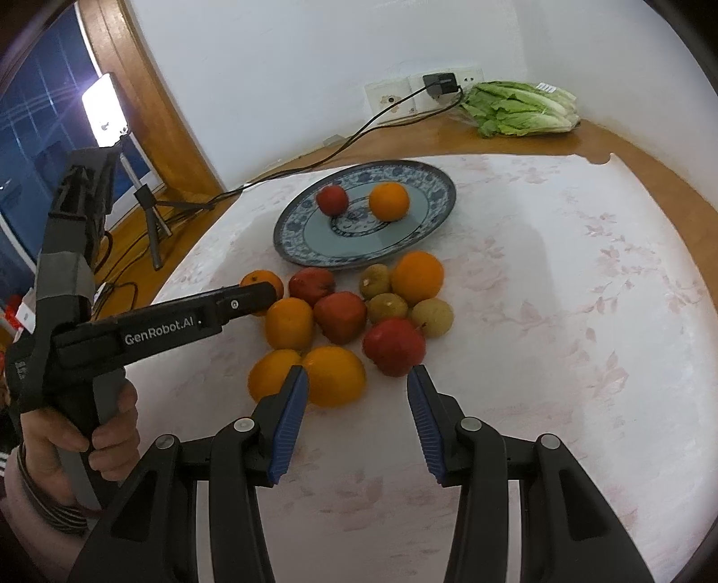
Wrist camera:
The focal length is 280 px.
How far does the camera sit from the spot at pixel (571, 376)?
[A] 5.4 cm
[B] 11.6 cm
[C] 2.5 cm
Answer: [B] 11.6 cm
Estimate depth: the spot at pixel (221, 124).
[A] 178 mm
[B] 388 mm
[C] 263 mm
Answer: [B] 388 mm
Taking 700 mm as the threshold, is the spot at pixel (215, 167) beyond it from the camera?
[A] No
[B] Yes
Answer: [A] No
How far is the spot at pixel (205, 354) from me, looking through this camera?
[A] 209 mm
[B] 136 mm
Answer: [A] 209 mm
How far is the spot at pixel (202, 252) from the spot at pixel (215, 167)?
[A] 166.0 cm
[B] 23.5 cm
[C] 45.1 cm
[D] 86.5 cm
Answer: [B] 23.5 cm
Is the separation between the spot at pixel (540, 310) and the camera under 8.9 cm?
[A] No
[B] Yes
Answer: [A] No
